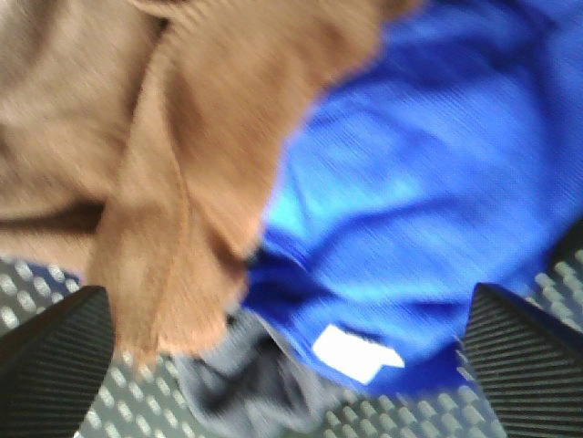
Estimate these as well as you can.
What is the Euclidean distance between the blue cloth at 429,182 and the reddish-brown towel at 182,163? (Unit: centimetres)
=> roughly 9.4 centimetres
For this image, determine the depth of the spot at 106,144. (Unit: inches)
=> Roughly 6.8 inches from the viewpoint.
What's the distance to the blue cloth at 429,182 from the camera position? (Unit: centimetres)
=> Estimated at 17.5 centimetres.
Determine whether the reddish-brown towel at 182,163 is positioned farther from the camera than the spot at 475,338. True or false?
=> True.
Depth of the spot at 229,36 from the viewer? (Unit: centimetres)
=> Looks like 13.1 centimetres.
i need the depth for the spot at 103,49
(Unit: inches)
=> It's roughly 5.7 inches from the lens.
